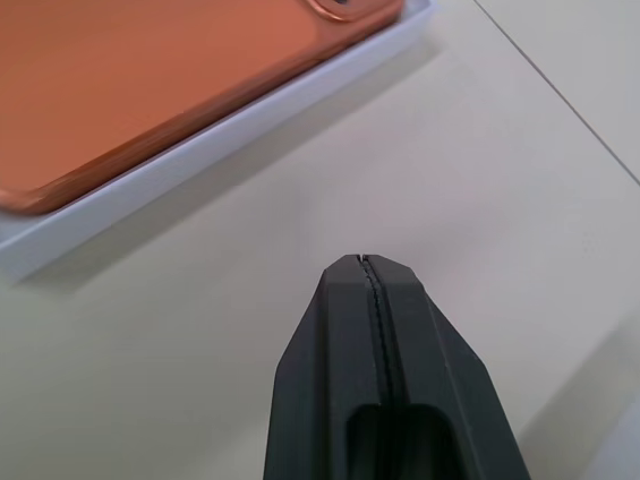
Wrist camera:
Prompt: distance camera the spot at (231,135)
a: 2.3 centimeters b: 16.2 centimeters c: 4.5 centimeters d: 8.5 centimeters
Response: b

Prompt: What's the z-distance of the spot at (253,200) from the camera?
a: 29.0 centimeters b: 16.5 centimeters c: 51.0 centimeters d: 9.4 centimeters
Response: b

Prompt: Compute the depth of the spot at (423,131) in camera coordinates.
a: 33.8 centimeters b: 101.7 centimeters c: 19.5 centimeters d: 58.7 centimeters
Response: c

